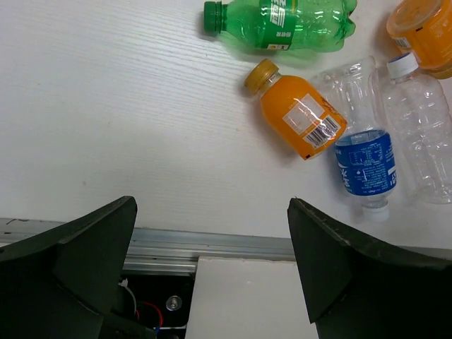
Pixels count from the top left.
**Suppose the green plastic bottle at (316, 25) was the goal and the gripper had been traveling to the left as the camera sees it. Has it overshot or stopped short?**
overshot

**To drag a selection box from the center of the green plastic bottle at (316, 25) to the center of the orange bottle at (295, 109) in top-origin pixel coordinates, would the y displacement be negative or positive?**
positive

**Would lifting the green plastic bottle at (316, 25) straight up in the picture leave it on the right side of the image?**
yes

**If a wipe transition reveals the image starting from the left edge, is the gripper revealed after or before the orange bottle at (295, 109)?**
before

